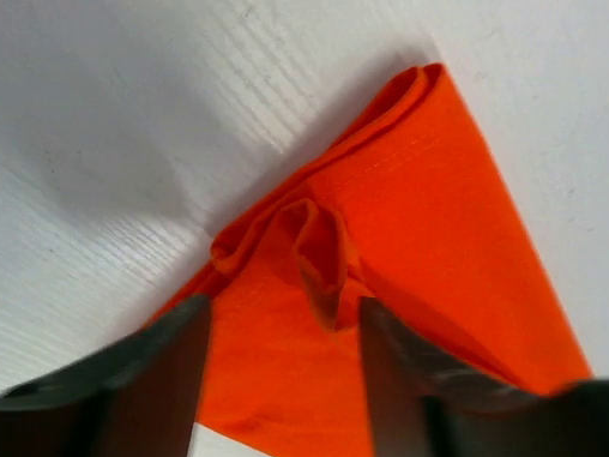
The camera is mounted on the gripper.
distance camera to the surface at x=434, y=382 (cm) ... 8
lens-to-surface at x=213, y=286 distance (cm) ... 18
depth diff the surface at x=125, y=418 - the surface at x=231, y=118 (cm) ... -8
